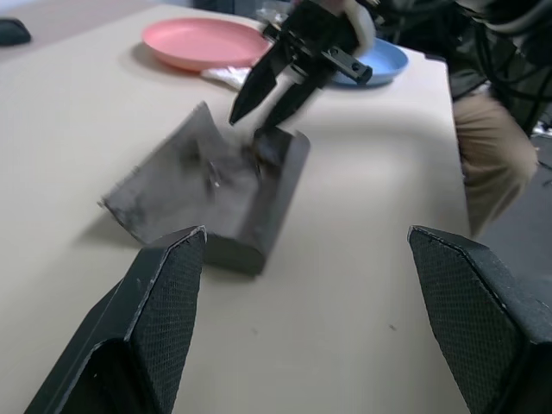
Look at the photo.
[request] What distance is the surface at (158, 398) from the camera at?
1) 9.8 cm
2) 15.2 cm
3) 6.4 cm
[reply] 3
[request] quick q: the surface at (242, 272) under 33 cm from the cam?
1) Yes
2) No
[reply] 1
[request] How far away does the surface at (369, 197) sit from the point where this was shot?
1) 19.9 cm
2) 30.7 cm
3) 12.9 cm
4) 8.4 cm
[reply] 2
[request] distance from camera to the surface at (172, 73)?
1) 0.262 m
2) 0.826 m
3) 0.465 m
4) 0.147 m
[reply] 3
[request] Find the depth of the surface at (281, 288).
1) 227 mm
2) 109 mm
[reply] 1
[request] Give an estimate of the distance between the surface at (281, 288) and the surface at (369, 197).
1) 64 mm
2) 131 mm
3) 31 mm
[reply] 2
